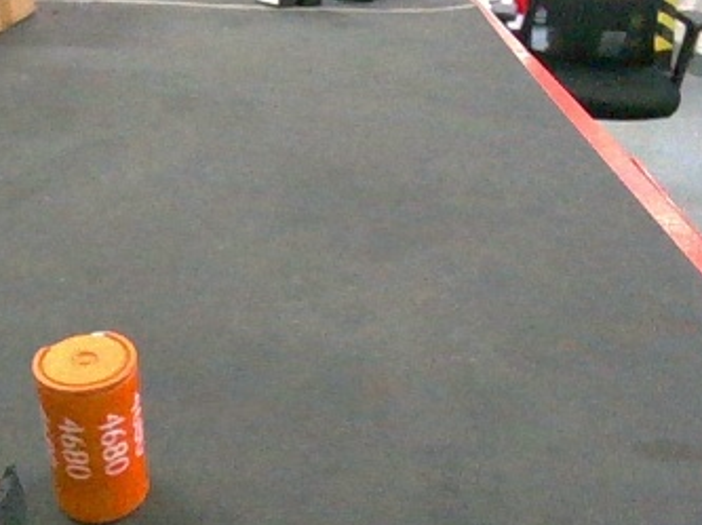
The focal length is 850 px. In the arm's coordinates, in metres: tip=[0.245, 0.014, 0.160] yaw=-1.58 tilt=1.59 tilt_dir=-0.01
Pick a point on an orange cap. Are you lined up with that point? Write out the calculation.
Orange cap: pixel (93, 426)
Going straight down, the gripper lands: below the picture
Offset right in the picture ≈ -0.087 m
Offset up in the picture ≈ 0.217 m
Picture right, in the arm's axes = (cos(yaw), sin(yaw)) = (cos(-1.58), sin(-1.58)) = (-0.009, -1.000)
Picture up, in the arm's axes = (-sin(yaw), cos(yaw)) = (1.000, -0.009)
Move = offset right × picture right + offset up × picture up = -0.087 × (-0.009, -1.000) + 0.217 × (1.000, -0.009) = (0.218, 0.085) m
Goal = tip + move = (0.245, 0.014) + (0.218, 0.085) = (0.463, 0.099) m
Distance to move = √(0.218² + 0.085²) = 0.234 m
Lined up (within 0.02 m)? 0.234 ≥ 0.02, so no
